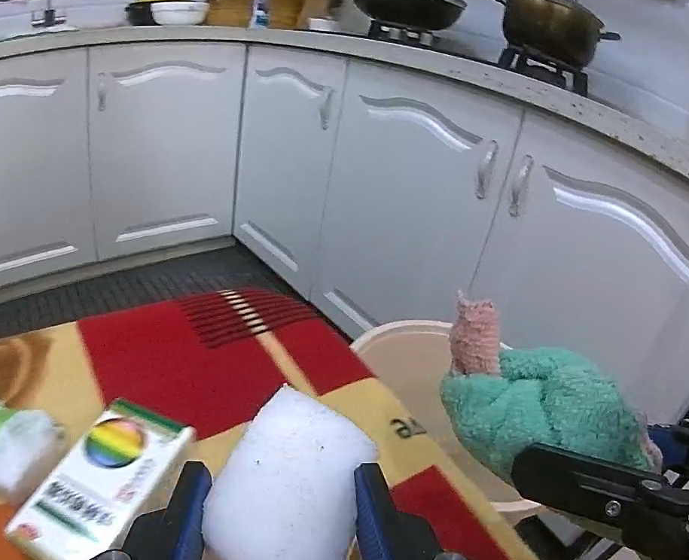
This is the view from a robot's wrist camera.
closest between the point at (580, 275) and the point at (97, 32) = The point at (580, 275).
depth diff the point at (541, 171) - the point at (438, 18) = -16.6 in.
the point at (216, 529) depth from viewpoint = 3.6 in.
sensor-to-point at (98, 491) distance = 7.0 in.
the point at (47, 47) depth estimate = 34.4 in.
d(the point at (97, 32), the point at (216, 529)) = 49.3 in.
